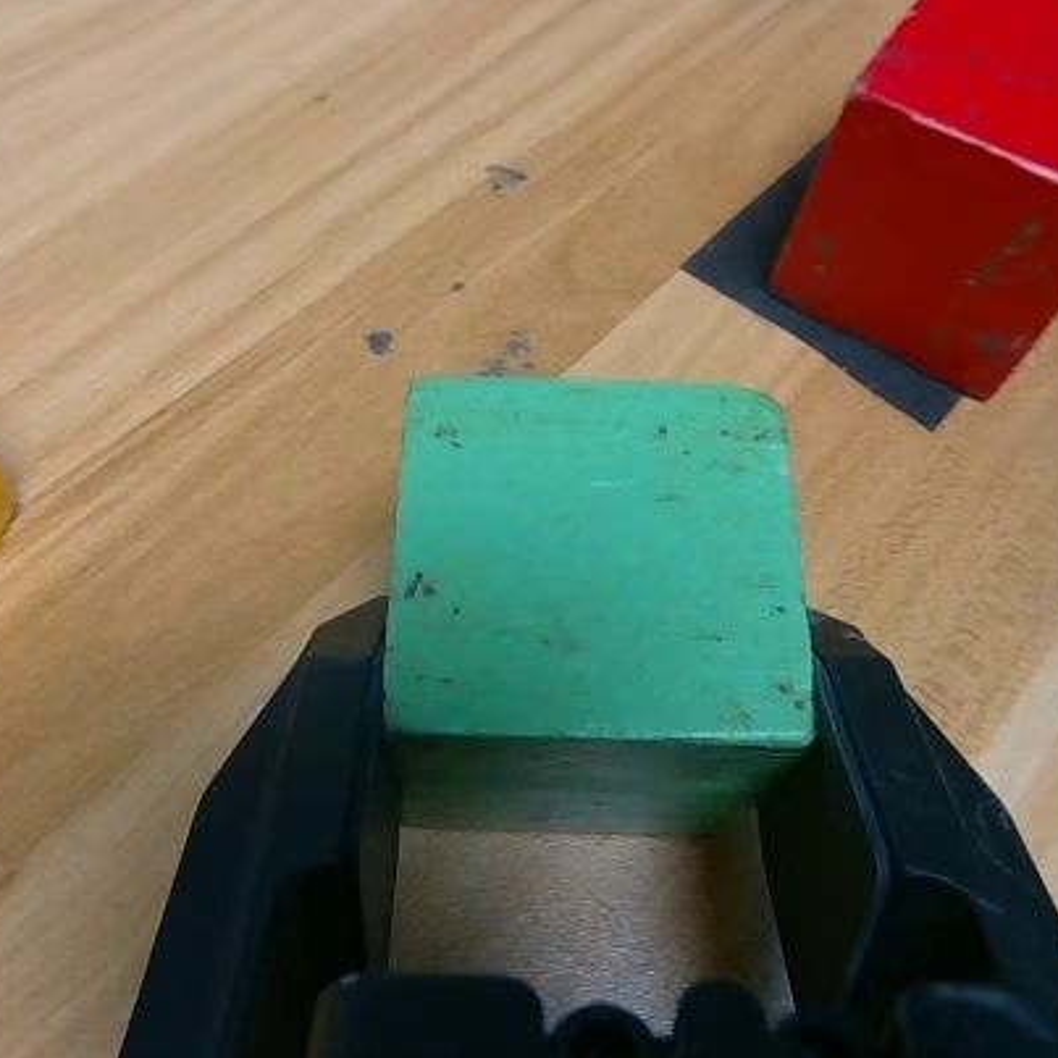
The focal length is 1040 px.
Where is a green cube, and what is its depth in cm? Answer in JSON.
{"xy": [599, 594], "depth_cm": 9.4}
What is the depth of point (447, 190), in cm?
17.3
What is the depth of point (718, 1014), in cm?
6.2
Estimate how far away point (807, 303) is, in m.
0.16
